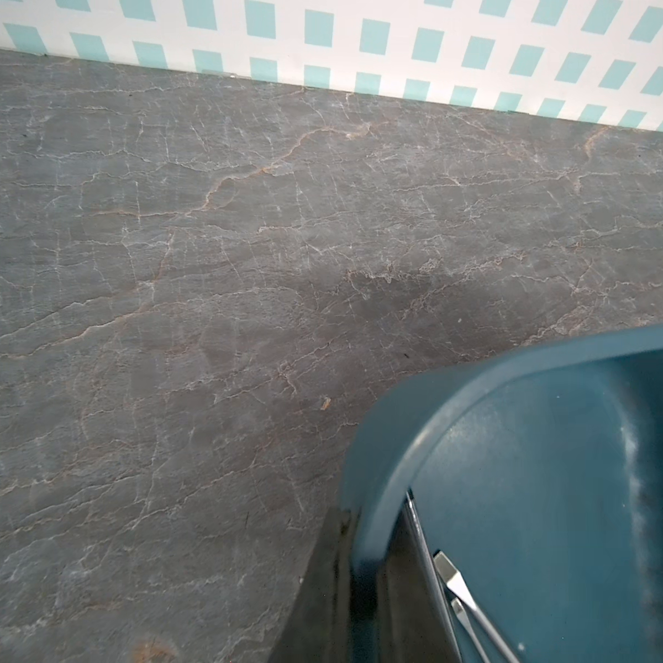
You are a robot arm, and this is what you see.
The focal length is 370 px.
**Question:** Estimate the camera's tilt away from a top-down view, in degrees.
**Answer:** 29°

